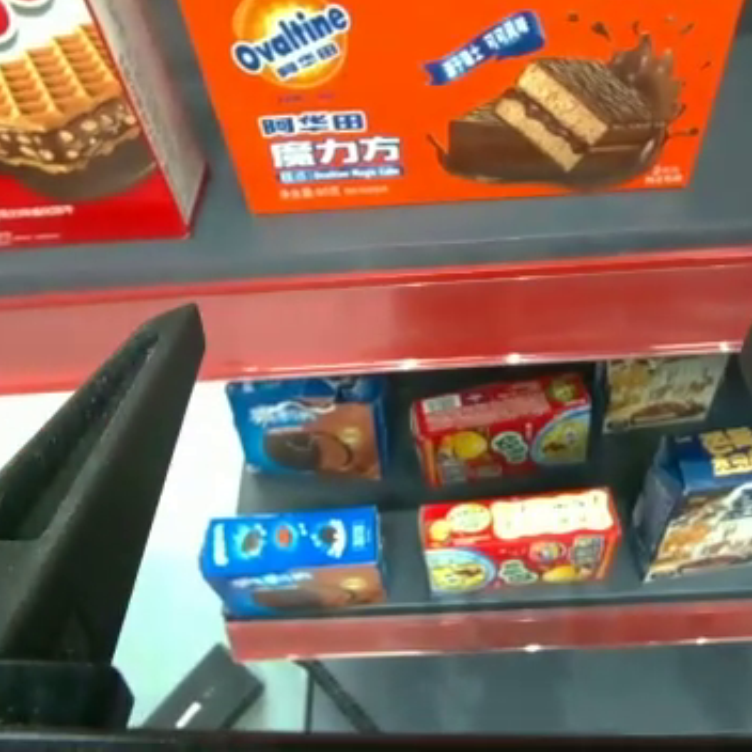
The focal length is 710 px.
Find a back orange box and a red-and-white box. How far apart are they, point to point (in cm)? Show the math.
Back orange box: pixel (439, 90), depth ≈ 22.9 cm
Red-and-white box: pixel (16, 110), depth ≈ 22.0 cm
Difference across the image ≈ 13.4 cm
Depth difference = 22.9 - 22.0 = 0.9 cm
Distance = sqrt(difference across the image^2 + depth difference^2) = sqrt(13.4^2 + 0.9^2) = 13.4 cm
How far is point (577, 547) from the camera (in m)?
0.52
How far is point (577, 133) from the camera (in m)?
0.24
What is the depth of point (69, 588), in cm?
8.0
